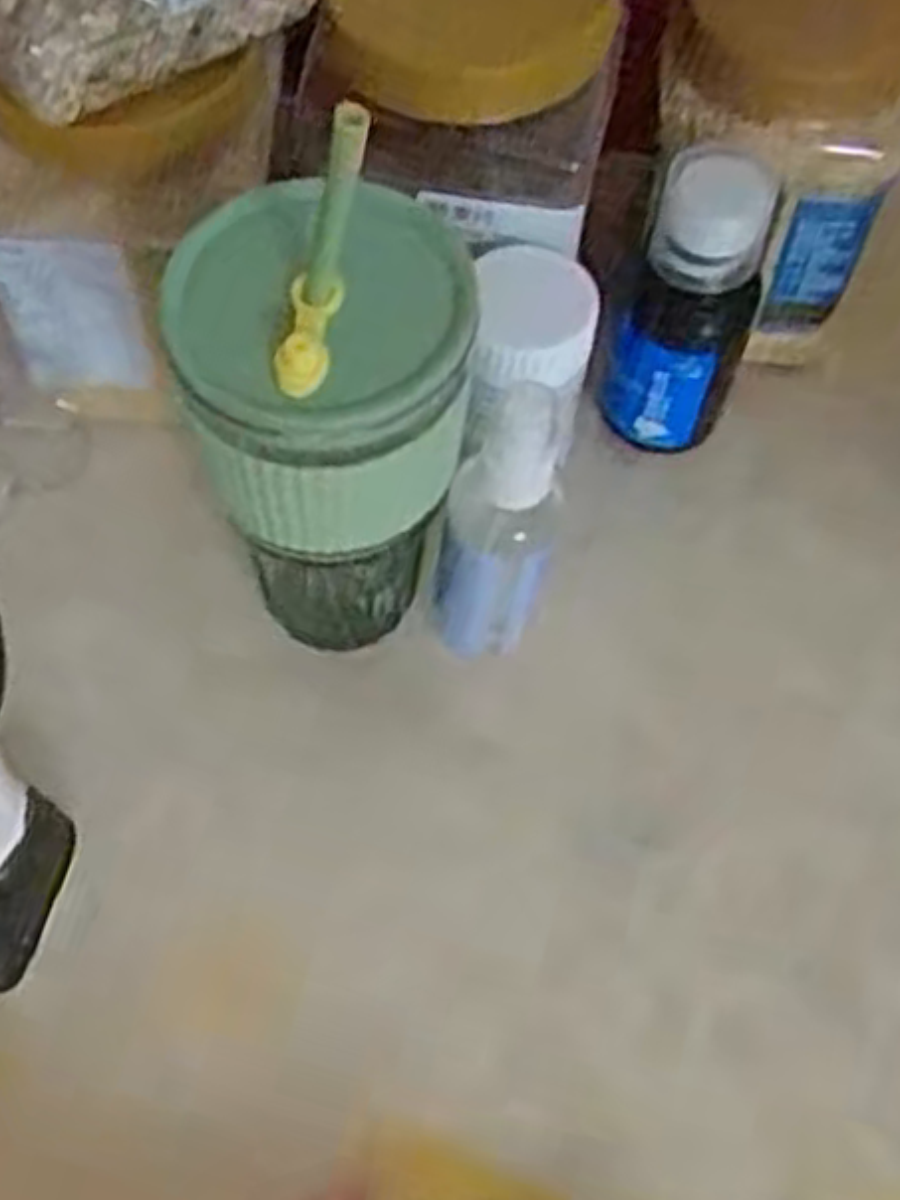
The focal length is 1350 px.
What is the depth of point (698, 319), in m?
0.472
